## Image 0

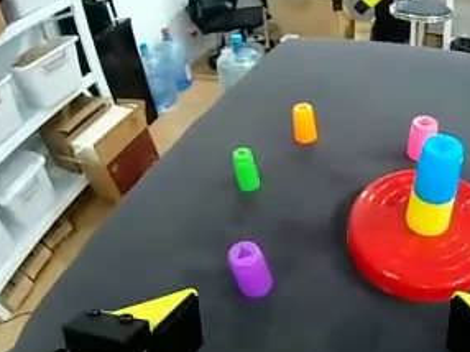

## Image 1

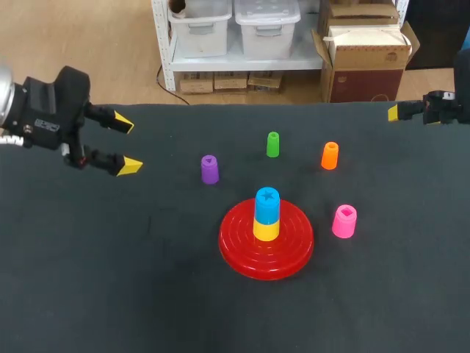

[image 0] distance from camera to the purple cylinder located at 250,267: 13 inches
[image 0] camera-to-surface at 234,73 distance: 87 inches
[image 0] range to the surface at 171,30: 114 inches
